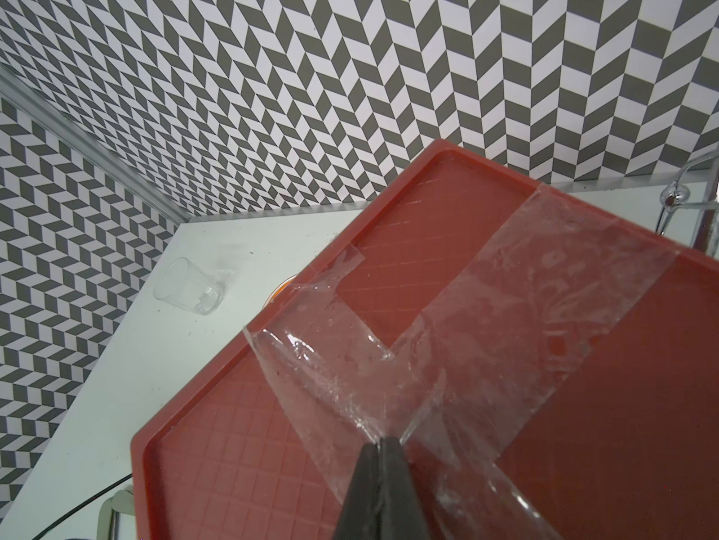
> the depth at the spot at (280,76), in inches?
around 15.3 in
> How much distance separates the camera from the spot at (167,247), in inches?
around 31.3 in
> Please report the distance between the lens and the spot at (65,101). Give it in inches.
around 21.6 in
> camera to the spot at (478,226) distance pls
Give it in inches.
around 5.8 in
> I'd like to know which is nearer the camera: the spot at (205,155) or the spot at (668,99).
the spot at (668,99)
> distance camera the spot at (592,461)
Give it in inches.
around 3.9 in
> How far from the spot at (280,76) is the spot at (167,247), in inches?
around 24.0 in
